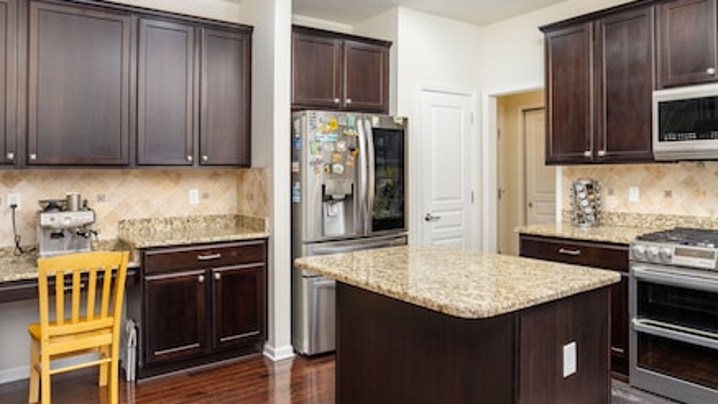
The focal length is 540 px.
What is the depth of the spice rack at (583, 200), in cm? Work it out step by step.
Edge pixels: (585, 178), (585, 227)
True span ≈ 38.0 cm
Span in pixels = 227 - 178 = 49 px
Depth = focal length · true span / span in pixels = 540 · 38.0 / 49 = 418.8 cm
